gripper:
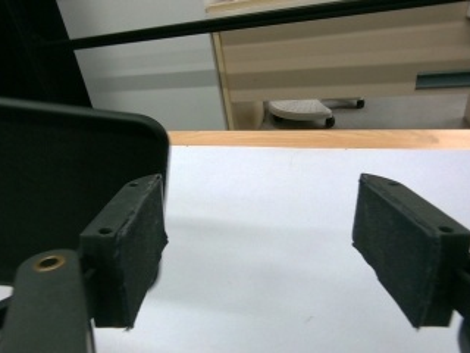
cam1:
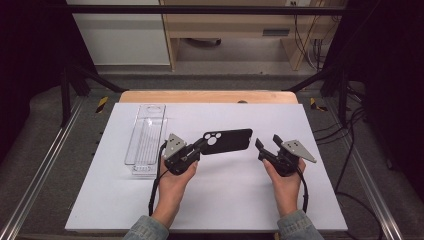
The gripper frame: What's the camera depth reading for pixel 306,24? 123.4 cm
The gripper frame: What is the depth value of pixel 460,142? 37.0 cm
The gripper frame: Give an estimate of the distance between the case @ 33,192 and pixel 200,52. 138.3 cm
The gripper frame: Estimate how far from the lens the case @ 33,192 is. 13.6 cm
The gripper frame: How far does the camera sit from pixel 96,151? 12.5 cm
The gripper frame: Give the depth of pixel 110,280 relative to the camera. 7.1 cm
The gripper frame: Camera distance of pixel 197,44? 138.8 cm
